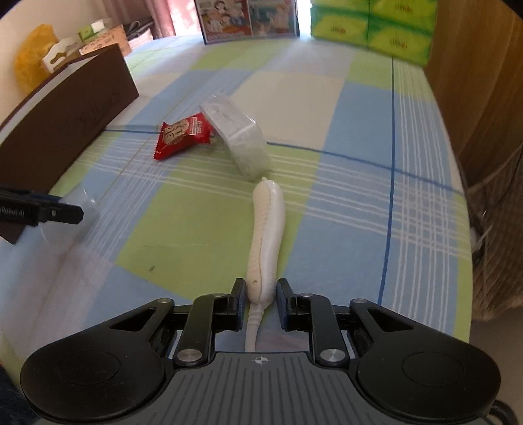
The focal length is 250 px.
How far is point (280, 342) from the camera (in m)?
0.154
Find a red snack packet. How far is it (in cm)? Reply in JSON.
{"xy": [193, 130], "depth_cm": 24.7}
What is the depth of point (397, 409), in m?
0.034
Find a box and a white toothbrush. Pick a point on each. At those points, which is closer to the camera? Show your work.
Box: at (331, 24), depth ~ 36.9 cm
White toothbrush: at (267, 196), depth ~ 18.6 cm
Compare the depths: 18.6 < 36.9
Closer to the camera: white toothbrush
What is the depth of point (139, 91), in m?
0.378
